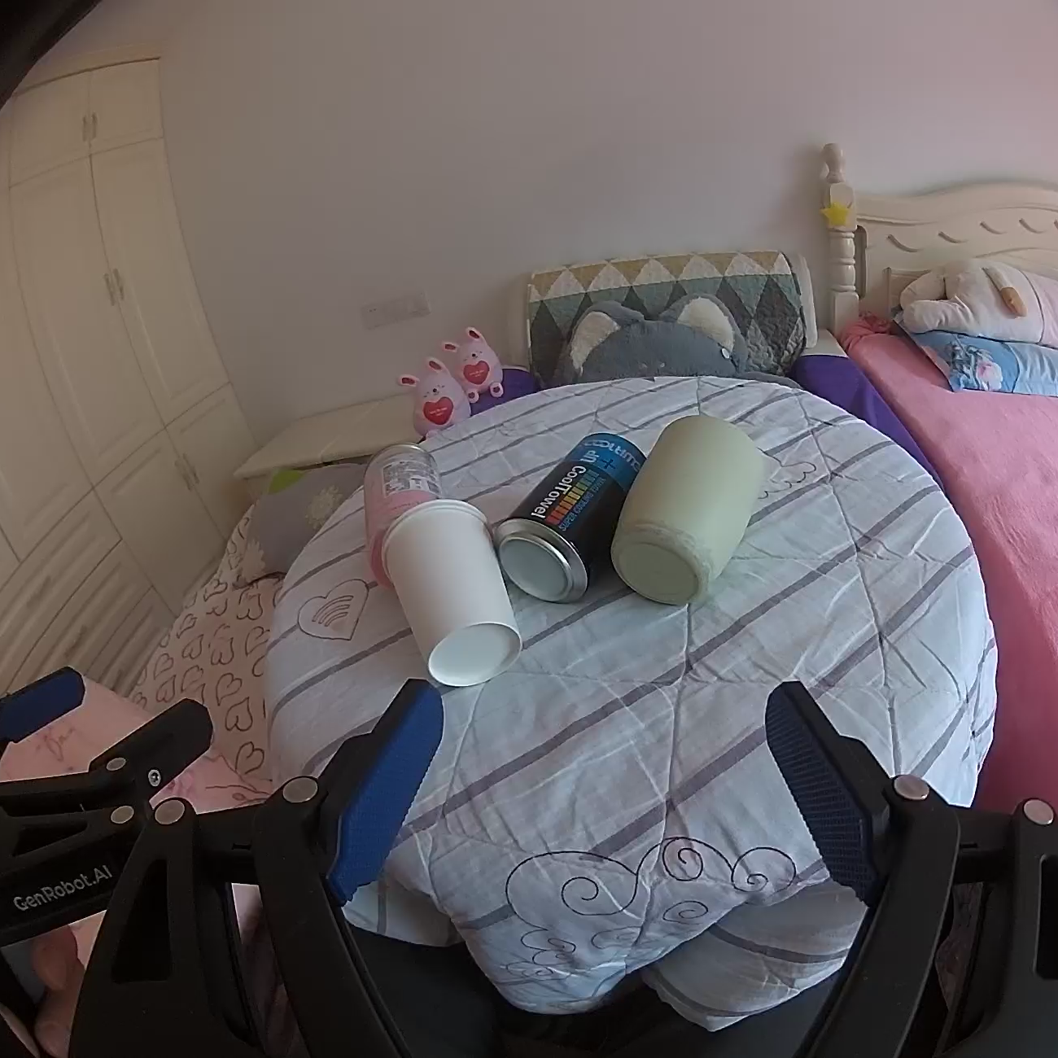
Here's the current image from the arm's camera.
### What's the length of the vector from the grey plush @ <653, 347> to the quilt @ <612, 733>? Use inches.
36.4 in

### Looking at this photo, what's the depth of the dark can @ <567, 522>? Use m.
0.281 m

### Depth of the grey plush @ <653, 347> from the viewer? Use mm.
984 mm

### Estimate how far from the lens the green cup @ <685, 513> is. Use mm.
266 mm

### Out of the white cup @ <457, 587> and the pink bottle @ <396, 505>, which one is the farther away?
The pink bottle

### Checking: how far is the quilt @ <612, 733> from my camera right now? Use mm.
229 mm

